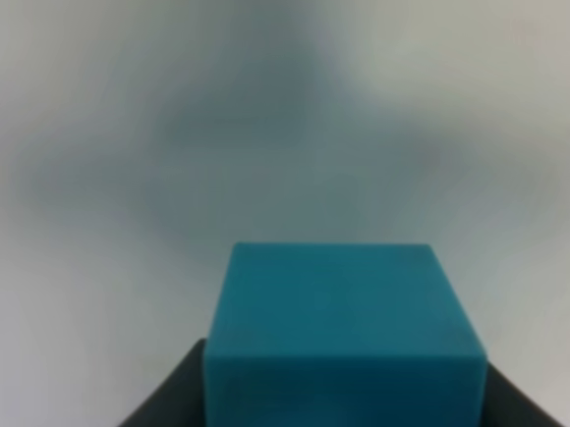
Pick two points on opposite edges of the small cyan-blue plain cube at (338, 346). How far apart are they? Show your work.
True size ≈ 4.2 cm
Edge pixels: (206, 346), (481, 346)
Apparent size = 481 - 206 = 275 px
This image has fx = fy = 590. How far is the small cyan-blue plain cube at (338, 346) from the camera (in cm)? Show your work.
Distance from the camera = focal length * true size / apparent size = 590 * 4.2 / 275 = 9.0 cm
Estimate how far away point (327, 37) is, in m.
0.13
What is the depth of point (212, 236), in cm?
14.9
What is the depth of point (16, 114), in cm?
13.6
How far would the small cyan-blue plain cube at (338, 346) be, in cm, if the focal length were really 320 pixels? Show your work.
Distance from the camera = focal length * true size / apparent size = 320 * 4.2 / 275 = 4.9 cm
